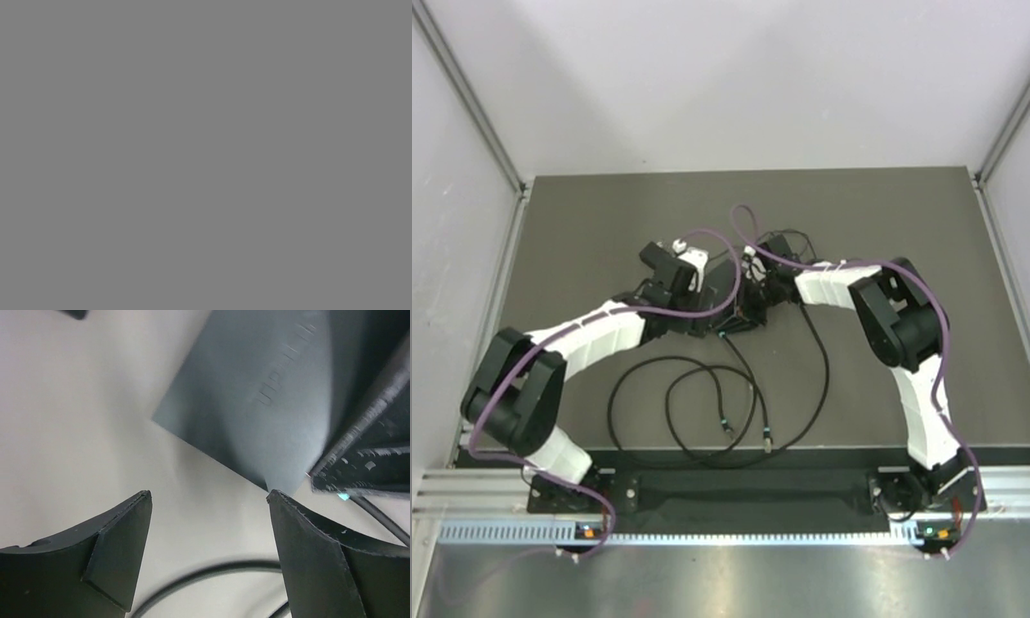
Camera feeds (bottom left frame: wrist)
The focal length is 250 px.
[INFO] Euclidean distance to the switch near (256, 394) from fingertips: 7 cm
